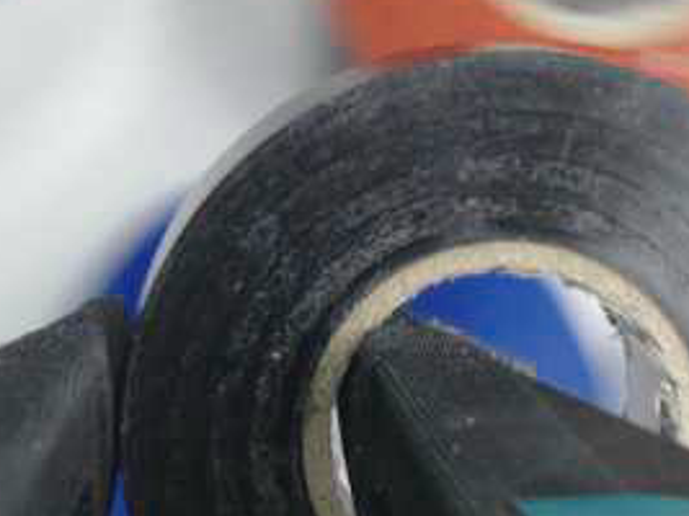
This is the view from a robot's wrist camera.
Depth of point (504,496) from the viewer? 3.6 inches.
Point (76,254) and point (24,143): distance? 0.7 inches.
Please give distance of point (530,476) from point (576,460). 0.2 inches.
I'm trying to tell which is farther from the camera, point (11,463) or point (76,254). Point (76,254).
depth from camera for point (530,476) 3.8 inches.
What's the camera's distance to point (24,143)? 9.0 inches.
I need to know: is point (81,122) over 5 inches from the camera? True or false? True.
